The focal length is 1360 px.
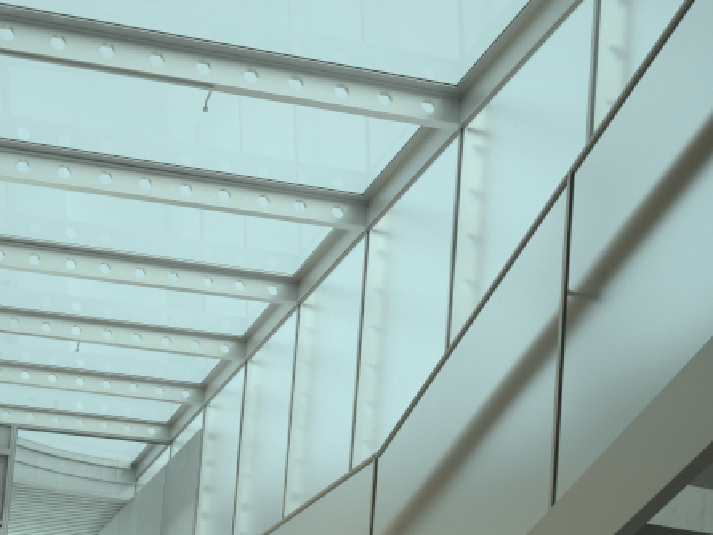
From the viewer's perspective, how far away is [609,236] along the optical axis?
3.90 metres

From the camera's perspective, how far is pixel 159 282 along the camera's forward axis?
12.3 metres

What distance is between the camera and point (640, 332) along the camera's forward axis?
3.61 meters

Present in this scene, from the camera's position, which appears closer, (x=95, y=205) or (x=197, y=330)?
(x=95, y=205)

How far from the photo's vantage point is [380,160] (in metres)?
10.7

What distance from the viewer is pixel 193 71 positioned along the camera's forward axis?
9.18m

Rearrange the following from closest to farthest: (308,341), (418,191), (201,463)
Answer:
(418,191)
(308,341)
(201,463)

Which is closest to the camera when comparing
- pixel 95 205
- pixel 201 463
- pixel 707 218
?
pixel 707 218

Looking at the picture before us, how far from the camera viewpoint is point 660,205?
12.1 feet

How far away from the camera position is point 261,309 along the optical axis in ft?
44.3

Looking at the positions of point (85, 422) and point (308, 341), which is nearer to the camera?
point (308, 341)

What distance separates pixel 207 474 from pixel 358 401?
4817 mm

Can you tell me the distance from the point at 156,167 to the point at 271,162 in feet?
2.79

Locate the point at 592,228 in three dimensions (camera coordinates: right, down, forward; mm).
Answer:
(639, -89, 4007)

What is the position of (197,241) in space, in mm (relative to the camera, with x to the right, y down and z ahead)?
(-1326, -208, 11995)

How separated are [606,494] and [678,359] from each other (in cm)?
38

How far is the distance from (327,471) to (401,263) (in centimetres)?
177

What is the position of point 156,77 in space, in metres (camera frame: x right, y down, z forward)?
(-1.24, -1.10, 9.08)

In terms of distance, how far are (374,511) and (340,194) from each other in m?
6.18

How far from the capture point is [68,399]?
1632 centimetres

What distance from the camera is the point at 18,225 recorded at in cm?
1168

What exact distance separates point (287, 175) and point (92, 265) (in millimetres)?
2244

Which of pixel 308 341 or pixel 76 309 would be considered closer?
pixel 308 341
